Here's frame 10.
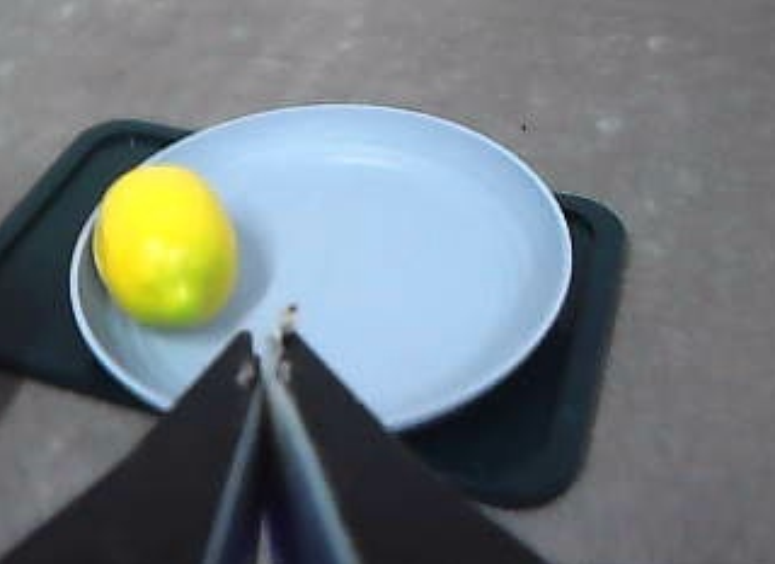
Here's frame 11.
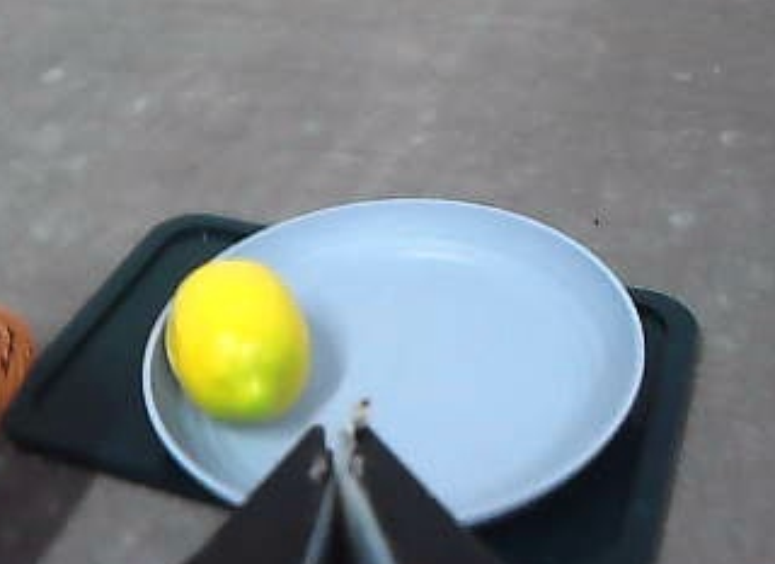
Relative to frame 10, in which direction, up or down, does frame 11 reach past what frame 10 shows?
up
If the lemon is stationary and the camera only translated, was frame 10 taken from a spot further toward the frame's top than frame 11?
no
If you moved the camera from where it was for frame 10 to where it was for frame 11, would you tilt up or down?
up
